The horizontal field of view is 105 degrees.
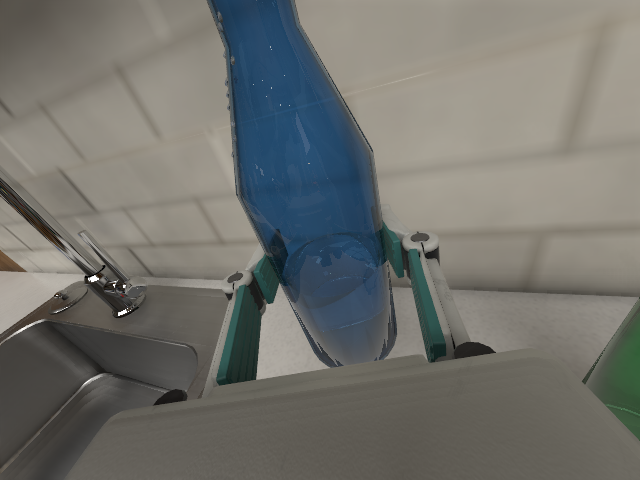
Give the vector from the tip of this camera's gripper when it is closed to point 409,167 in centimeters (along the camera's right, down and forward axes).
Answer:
(7.5, -6.7, 4.9)

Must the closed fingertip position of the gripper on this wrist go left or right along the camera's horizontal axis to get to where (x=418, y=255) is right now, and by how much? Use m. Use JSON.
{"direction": "right", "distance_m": 0.039}

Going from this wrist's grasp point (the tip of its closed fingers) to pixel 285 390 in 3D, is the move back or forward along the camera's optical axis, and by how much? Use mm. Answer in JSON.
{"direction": "back", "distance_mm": 122}

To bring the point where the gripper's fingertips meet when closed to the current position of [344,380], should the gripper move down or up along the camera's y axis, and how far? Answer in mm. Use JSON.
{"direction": "down", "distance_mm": 27}

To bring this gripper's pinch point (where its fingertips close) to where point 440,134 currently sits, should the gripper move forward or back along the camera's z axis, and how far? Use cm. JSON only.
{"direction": "forward", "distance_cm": 2.6}

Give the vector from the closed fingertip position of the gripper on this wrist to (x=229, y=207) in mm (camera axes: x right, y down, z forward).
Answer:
(-122, -43, 145)

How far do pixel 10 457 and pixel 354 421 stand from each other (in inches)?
30.55

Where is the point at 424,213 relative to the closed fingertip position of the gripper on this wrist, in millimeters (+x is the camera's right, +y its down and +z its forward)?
(98, -28, 72)

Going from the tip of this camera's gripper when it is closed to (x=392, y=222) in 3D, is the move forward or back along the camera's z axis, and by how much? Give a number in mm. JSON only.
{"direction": "back", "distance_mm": 28}

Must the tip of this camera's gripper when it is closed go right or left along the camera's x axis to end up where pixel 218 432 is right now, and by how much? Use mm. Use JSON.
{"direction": "left", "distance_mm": 25}

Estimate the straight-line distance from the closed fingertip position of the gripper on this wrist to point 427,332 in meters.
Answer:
0.10

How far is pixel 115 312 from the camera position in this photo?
41.1cm

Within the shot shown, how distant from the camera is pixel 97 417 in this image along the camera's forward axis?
46.6cm

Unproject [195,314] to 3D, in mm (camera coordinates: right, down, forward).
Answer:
(-187, 112, 368)

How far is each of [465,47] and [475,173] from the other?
9.2 cm

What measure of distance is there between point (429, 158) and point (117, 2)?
29.7cm

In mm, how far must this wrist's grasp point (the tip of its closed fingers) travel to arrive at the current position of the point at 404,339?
156

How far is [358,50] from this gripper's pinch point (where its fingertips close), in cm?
14.3

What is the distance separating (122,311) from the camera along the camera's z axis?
40.9cm

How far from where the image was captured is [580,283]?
241mm
